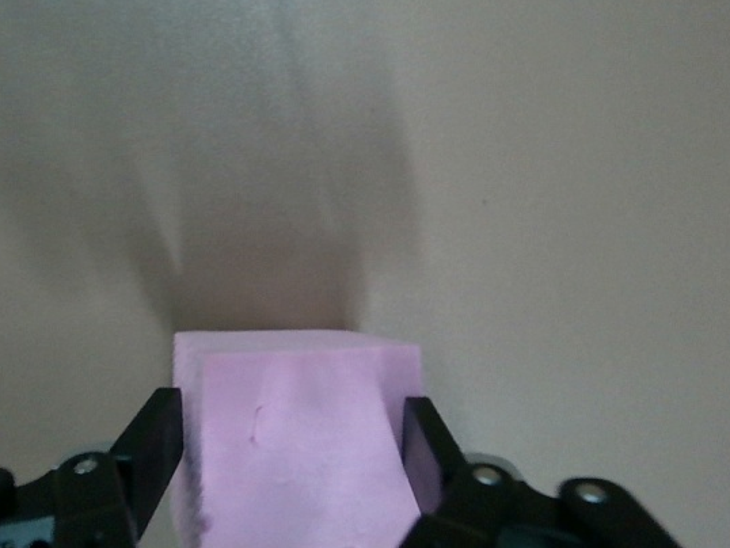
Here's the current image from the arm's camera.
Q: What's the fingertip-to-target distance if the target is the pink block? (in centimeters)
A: Roughly 2 centimeters.
